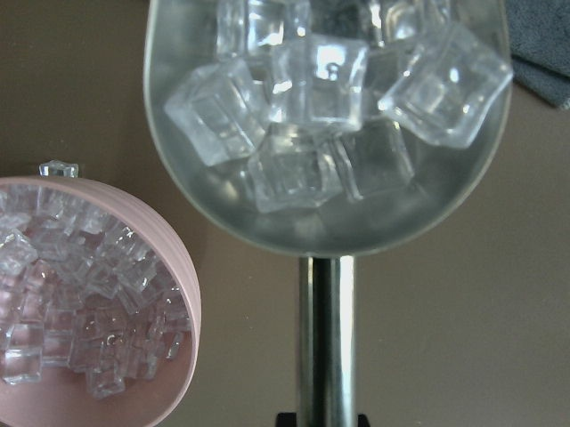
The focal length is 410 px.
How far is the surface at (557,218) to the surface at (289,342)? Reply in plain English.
9.5 inches

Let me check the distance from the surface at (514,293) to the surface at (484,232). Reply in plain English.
About 2.4 inches, straight-line.

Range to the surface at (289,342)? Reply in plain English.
Roughly 14.6 inches from the viewpoint.

